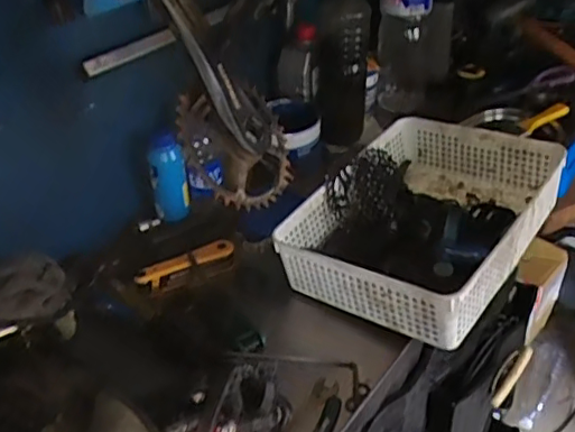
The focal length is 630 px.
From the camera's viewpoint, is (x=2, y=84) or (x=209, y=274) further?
(x=209, y=274)

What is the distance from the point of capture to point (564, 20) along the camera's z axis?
3.821 feet

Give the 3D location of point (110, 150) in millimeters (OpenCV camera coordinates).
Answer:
(-227, -83, 807)

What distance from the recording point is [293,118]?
1.000 meters

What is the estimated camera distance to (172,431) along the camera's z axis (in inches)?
21.93

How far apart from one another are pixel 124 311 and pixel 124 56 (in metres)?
0.299

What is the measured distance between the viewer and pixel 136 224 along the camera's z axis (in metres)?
0.870

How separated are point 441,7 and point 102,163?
2.213 ft

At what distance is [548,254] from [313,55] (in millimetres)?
728

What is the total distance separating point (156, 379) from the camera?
26.74 inches

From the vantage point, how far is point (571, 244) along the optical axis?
1582 mm

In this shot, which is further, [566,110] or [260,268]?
[566,110]

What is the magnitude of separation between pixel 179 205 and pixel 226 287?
5.71 inches

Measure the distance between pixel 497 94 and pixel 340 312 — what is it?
0.574 metres

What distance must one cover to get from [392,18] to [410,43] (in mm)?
69

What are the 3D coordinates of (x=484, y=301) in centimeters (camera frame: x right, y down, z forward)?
(21.6, 9.3, 69.1)

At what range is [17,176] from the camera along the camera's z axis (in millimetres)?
720

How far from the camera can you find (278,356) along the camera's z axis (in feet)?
2.370

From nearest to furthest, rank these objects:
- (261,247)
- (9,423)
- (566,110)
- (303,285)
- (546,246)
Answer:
(9,423)
(303,285)
(261,247)
(566,110)
(546,246)

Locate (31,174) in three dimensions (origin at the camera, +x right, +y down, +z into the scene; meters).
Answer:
(-0.297, -0.048, 0.733)

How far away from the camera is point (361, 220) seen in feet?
2.782

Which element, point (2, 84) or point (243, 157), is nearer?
point (243, 157)

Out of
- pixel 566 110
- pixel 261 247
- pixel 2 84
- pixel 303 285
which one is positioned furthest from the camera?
pixel 566 110
